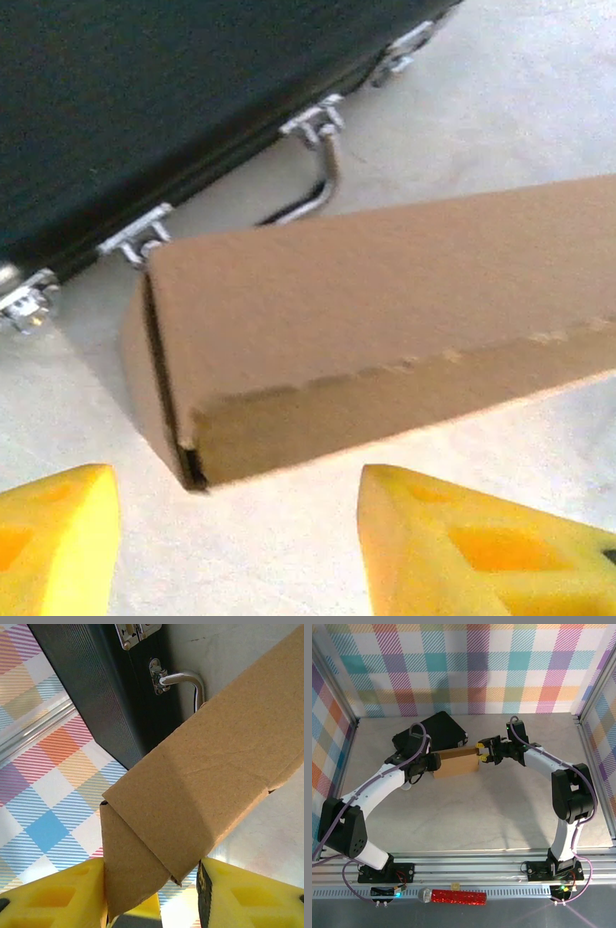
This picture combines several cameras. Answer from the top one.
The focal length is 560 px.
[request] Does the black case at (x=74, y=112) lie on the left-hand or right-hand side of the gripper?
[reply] left
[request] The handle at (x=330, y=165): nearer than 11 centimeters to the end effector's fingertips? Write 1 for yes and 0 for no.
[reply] 0
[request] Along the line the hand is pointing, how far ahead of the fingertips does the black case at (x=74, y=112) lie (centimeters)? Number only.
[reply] 12.3
